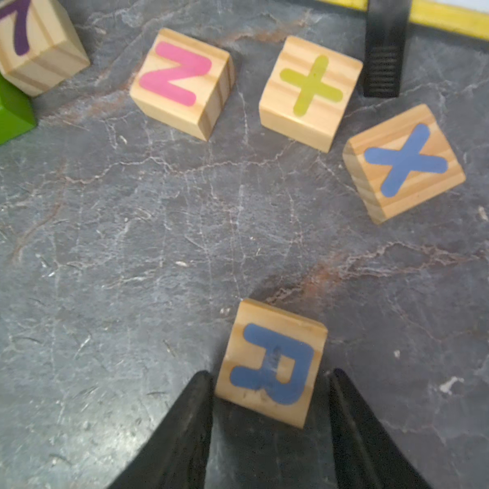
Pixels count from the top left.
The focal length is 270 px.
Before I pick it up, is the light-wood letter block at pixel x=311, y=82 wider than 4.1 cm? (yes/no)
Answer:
no
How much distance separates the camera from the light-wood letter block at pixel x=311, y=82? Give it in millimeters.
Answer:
98 mm
